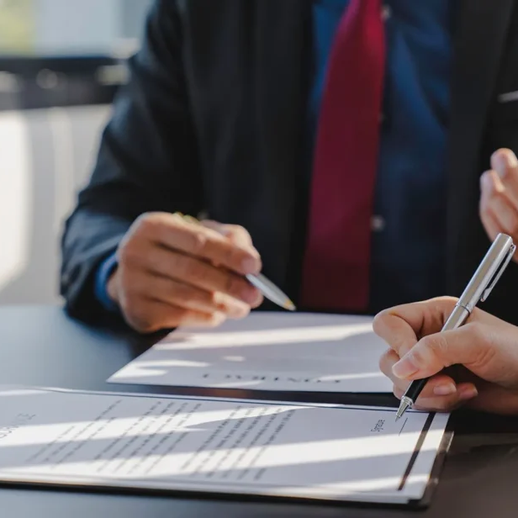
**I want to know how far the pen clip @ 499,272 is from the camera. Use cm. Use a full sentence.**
The distance from the camera to the pen clip @ 499,272 is 100.1 centimeters.

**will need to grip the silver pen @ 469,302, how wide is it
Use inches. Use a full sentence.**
A grasp on the silver pen @ 469,302 requires a jaw opening of about 0.4 inches.

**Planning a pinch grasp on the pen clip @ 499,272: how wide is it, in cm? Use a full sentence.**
The pen clip @ 499,272 is roughly 0.4 centimeters across.

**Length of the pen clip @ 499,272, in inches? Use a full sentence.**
Measured along its longest side, the pen clip @ 499,272 is about 1.7 inches.

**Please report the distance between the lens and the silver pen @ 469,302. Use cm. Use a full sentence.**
The distance between the lens and the silver pen @ 469,302 is 98.9 centimeters.

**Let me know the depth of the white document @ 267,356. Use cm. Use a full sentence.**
From the lens, the white document @ 267,356 is about 109.9 centimeters away.

